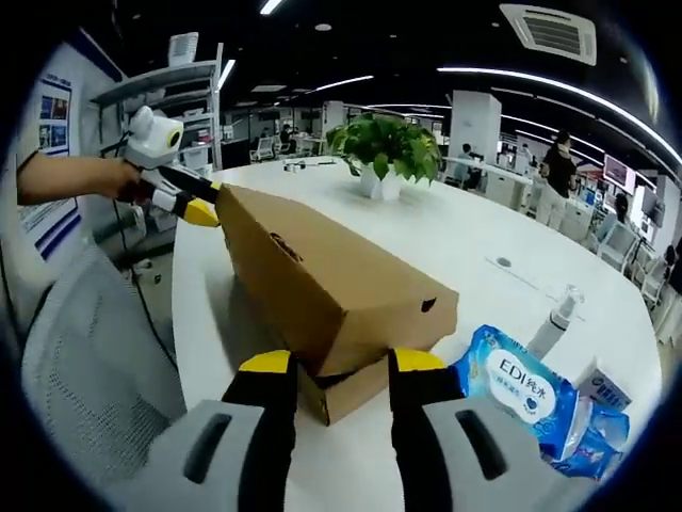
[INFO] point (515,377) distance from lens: 150 mm
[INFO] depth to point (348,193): 778 mm
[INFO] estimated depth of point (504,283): 344 mm
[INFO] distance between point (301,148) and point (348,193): 5445 mm
